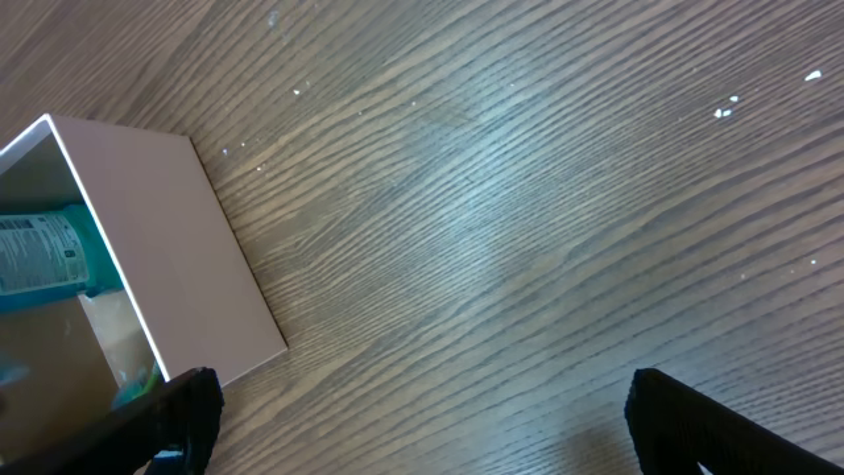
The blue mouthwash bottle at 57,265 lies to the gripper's left.
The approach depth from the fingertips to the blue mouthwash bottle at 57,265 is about 19.4cm.
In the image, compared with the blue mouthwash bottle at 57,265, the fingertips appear lower.
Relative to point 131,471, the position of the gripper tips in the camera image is higher.
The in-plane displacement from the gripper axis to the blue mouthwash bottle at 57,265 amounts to 26.0cm to the left and 7.5cm down.
